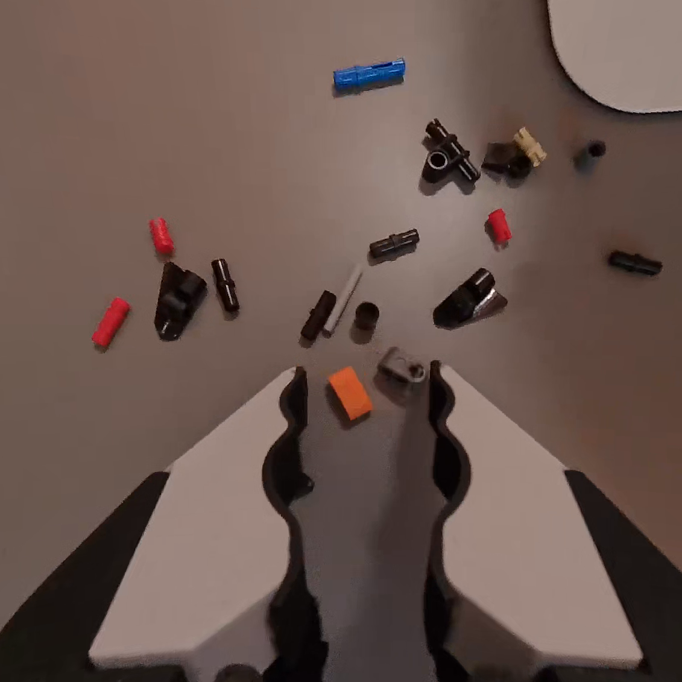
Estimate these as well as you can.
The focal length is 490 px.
The additional distance from the camera to the spot at pixel (550, 473), beyond the spot at pixel (669, 672), is 3.5 cm.
Seen from the camera, the spot at pixel (564, 85) lies at a depth of 18.1 cm.
In this photo, of the spot at pixel (454, 619) and the spot at pixel (361, 65), the more distant one is the spot at pixel (361, 65).
The spot at pixel (454, 474) is at a depth of 9.6 cm.
